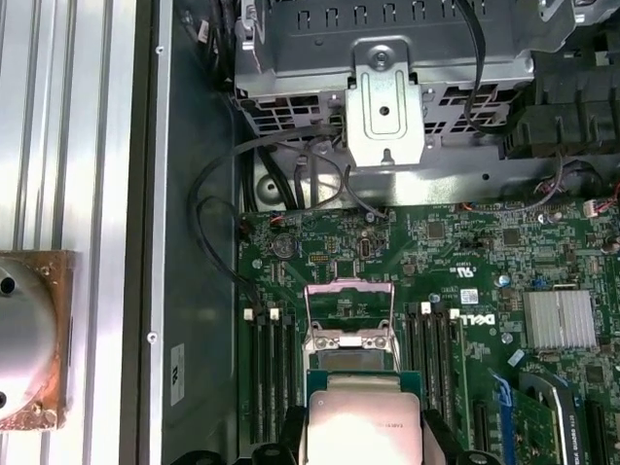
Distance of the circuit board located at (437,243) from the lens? 31.0 cm
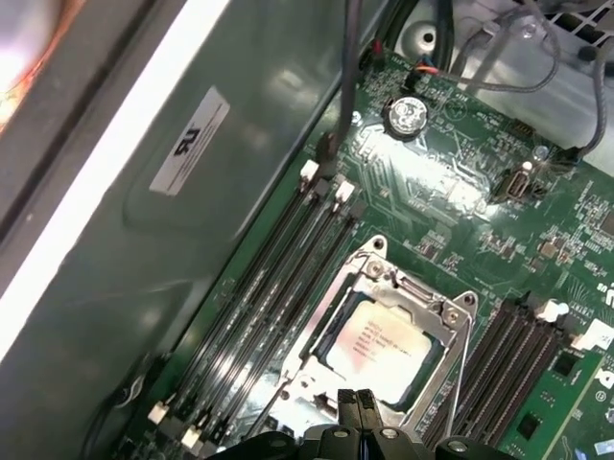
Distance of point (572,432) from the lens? 19.4 cm
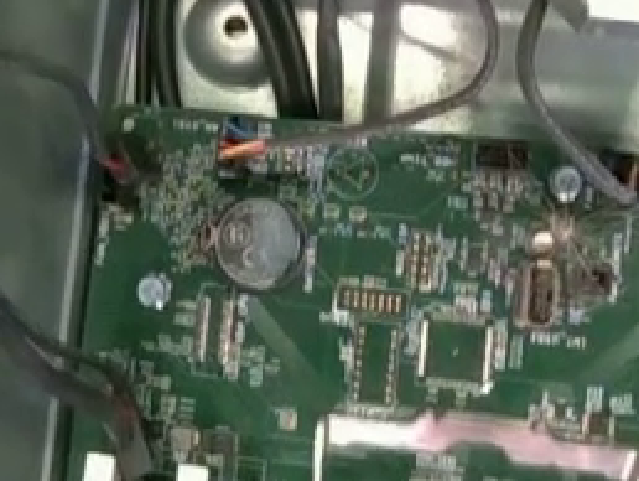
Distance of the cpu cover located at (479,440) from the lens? 22.9 cm
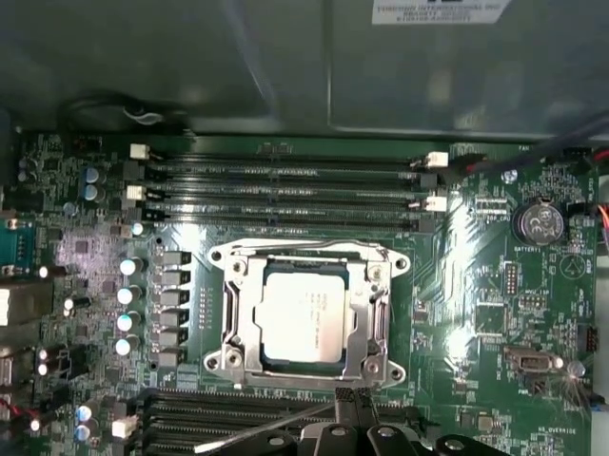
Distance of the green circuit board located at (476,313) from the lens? 18.8 cm
